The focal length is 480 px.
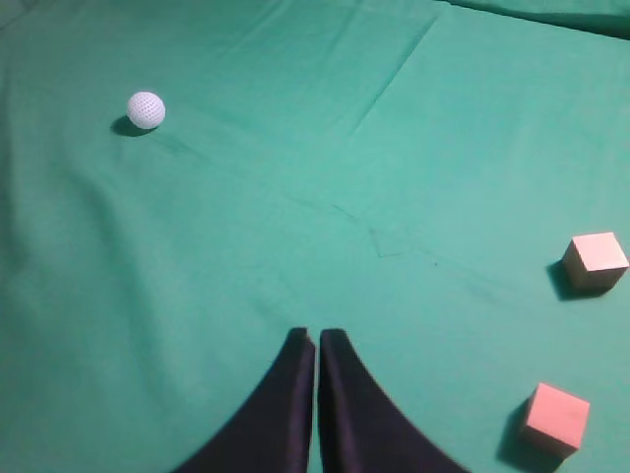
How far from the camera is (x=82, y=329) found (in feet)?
1.259

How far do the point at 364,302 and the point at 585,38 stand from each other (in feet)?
1.346

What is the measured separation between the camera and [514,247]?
1.307ft

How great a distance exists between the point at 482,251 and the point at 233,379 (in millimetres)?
222

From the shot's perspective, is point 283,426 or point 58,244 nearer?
point 283,426

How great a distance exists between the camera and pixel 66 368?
36.6cm

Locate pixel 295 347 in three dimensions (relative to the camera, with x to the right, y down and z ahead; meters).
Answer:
(-0.005, 0.027, 0.102)

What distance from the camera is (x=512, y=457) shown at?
30.5cm

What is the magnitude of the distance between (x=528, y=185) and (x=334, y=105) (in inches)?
8.61

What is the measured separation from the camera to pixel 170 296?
15.57 inches

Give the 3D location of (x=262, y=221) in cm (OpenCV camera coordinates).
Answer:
(-5.0, 0.2, 44.1)

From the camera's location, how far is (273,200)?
1.497 ft

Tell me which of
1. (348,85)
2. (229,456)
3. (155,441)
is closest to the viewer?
(229,456)

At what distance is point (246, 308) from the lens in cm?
38.4

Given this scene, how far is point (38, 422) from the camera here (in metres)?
0.342

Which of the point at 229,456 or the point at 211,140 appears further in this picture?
the point at 211,140

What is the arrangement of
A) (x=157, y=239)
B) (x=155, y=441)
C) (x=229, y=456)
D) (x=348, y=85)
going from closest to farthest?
(x=229, y=456), (x=155, y=441), (x=157, y=239), (x=348, y=85)

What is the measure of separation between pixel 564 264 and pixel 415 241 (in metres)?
0.115

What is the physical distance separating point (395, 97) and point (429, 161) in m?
0.103

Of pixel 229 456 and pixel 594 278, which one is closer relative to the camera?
pixel 229 456

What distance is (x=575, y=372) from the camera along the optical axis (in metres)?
0.331

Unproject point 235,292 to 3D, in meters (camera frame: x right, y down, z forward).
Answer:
(-0.067, 0.060, 0.395)

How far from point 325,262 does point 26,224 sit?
0.288 meters
